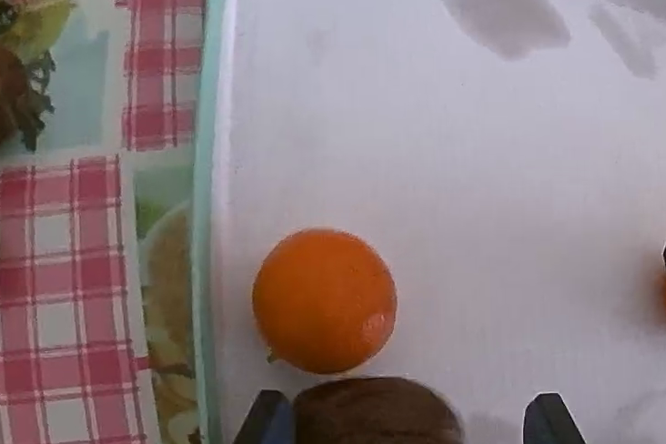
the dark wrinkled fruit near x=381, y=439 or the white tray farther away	the white tray
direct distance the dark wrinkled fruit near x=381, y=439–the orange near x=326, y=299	3.4 centimetres
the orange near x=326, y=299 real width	3.4 centimetres
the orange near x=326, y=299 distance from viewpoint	12.7 centimetres
